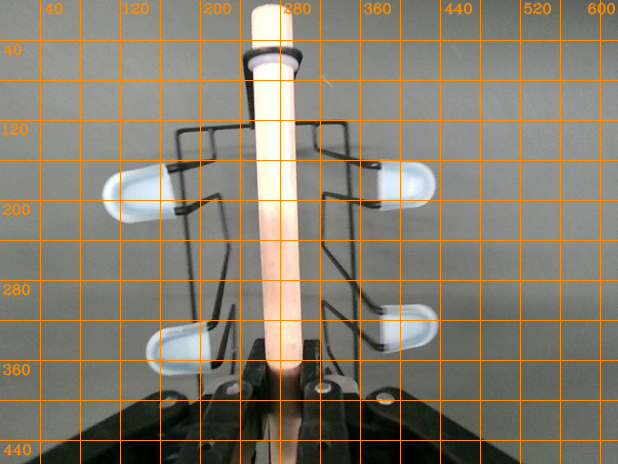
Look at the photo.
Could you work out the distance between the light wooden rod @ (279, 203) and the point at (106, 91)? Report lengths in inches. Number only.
12.1
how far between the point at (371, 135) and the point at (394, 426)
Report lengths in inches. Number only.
12.3
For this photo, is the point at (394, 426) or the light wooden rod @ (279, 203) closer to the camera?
point at (394, 426)
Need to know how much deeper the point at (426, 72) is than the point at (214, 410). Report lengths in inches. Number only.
10.1
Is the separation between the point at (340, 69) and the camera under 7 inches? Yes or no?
No
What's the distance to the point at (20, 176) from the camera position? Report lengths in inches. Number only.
13.9
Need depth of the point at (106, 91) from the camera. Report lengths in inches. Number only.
13.6
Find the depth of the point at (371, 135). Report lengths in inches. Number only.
14.7
